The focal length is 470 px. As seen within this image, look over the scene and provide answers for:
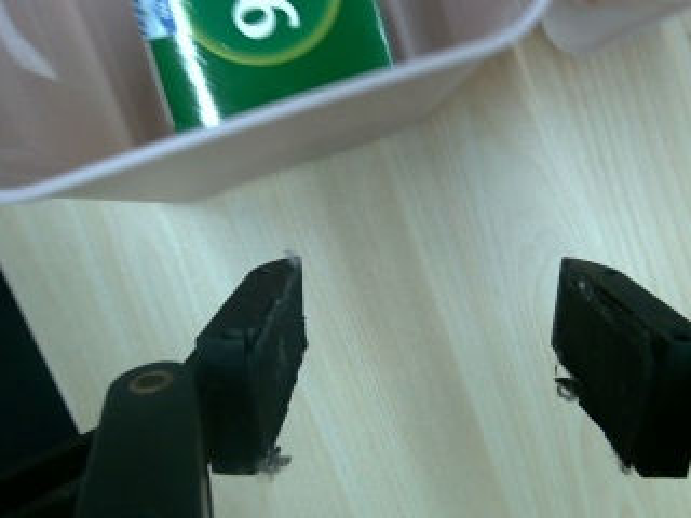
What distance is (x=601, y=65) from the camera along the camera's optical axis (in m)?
0.234

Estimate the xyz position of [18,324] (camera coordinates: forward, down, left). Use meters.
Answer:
(0.240, 0.032, 0.157)

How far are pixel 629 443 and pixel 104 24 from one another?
257 millimetres

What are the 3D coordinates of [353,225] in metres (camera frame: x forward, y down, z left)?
(0.239, -0.017, -0.004)

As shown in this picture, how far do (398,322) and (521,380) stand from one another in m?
0.077

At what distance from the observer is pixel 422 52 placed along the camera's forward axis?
23.0cm

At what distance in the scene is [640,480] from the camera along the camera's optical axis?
0.848ft

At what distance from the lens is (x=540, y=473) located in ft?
0.840

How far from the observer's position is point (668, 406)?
2.57 inches

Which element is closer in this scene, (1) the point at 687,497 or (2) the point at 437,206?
(2) the point at 437,206

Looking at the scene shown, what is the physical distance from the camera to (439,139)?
23.5 cm

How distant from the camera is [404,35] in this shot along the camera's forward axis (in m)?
0.229

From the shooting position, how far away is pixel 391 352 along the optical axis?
9.68 inches

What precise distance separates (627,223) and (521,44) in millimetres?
111

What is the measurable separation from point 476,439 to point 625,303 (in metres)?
0.203

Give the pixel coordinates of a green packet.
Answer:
(255, 50)

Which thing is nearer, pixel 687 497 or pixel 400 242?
pixel 400 242
